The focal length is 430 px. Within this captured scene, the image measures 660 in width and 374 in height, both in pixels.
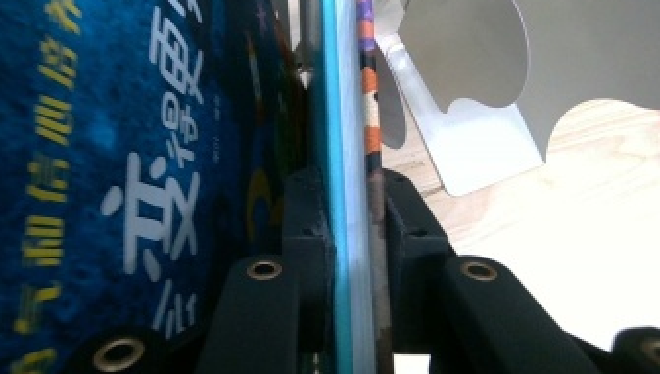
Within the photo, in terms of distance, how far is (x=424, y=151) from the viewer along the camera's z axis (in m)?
0.35

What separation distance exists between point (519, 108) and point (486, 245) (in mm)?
115

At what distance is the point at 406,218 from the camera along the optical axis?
85 mm

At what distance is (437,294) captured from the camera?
7.7 centimetres

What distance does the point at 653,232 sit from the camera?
34.6 cm

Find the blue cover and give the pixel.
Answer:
[89, 165]

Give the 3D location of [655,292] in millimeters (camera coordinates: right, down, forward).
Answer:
(247, 80, 338)

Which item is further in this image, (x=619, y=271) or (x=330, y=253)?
(x=619, y=271)

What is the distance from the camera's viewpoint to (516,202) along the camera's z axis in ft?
1.13

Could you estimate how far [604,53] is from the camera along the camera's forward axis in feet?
0.83

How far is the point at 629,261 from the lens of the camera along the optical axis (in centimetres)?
34.1

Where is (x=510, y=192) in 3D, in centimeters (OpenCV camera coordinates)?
(14.2, 0.4, 34.5)

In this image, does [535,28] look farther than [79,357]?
Yes

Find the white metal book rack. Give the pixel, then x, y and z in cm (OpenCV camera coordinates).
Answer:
(519, 36), at (9.2, -7.4, 20.9)

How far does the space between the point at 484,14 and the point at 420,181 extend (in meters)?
0.14

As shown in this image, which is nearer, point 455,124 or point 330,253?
point 330,253

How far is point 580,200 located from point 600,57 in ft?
0.43

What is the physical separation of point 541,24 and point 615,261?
0.19 meters

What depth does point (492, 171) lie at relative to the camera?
13.60 inches
